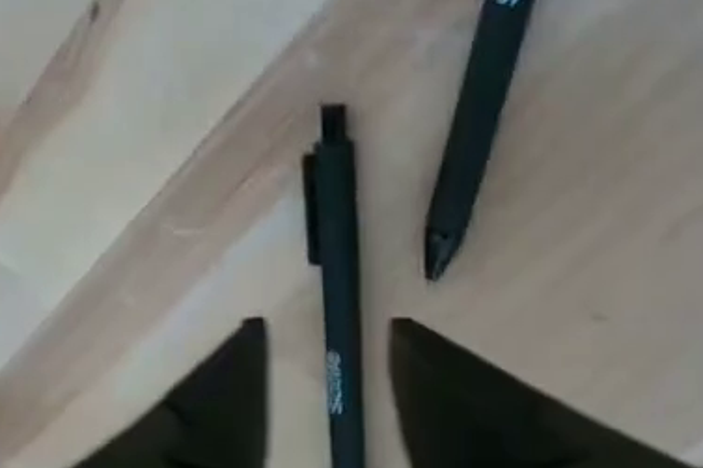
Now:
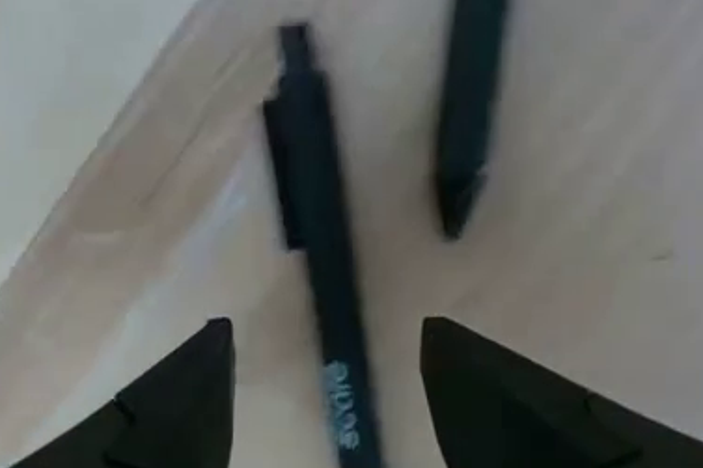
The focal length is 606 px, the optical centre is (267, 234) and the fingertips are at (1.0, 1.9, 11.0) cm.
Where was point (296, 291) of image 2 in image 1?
[314, 293]
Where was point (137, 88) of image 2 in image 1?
[215, 127]
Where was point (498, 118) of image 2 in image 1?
[485, 193]
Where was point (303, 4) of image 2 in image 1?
[346, 84]
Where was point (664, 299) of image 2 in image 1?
[597, 348]
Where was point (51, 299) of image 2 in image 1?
[140, 267]
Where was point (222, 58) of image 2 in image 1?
[283, 112]
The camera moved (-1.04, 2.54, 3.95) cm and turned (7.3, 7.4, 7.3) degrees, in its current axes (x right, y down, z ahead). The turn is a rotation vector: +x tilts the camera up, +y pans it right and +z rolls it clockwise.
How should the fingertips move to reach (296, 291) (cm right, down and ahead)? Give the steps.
Same point in image 1: (314, 293)
Lens distortion: small
Without the rotation = (314, 293) rotated by (-7.3, -7.4, -7.3) degrees = (248, 370)
Parallax in y = 370 - 291 = 79 px
Pixels from centre = 370 - 234 = 136 px
Depth = (focal length × move down - pixels from centre × move ahead) / parallax = (606 × 2.54 - 136 × 3.95) / 79 = (1539.24 - 537.2) / 79 = 1002.04 / 79 = 12.7 cm
Right of the camera = (x - centre x) × depth / focal length = (296 - 267) × 12.7 / 606 = 0.6 cm
Down from the camera = (y - centre y) × depth / focal length = (291 - 234) × 12.7 / 606 = 1.2 cm
From the fingertips = (right, down, depth) - fingertips = (0.6, 1.2, 12.7) - (1.0, 1.9, 11.0) = (-0.4, -0.7, 1.7) cm
If I closed now, would that point be between the fingertips? no
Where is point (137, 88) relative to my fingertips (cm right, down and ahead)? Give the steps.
Same point in image 1: (215, 127)
Lens distortion: small
Without the rotation = (215, 127) rotated by (-7.3, -7.4, -7.3) degrees = (128, 216)
Parallax in y = 216 - 88 = 128 px
Pixels from centre = 216 - 234 = -18 px
Depth = (focal length × move down - pixels from centre × move ahead) / parallax = (606 × 2.54 - (-18) × 3.95) / 128 = (1539.24 - (-71.1)) / 128 = 1610.34 / 128 = 12.6 cm
Right of the camera = (x - centre x) × depth / focal length = (137 - 267) × 12.6 / 606 = -2.7 cm
Down from the camera = (y - centre y) × depth / focal length = (88 - 234) × 12.6 / 606 = -3.0 cm
From the fingertips = (right, down, depth) - fingertips = (-2.7, -3.0, 12.6) - (1.0, 1.9, 11.0) = (-3.7, -4.9, 1.6) cm
If I closed now, would that point be between the fingertips? no
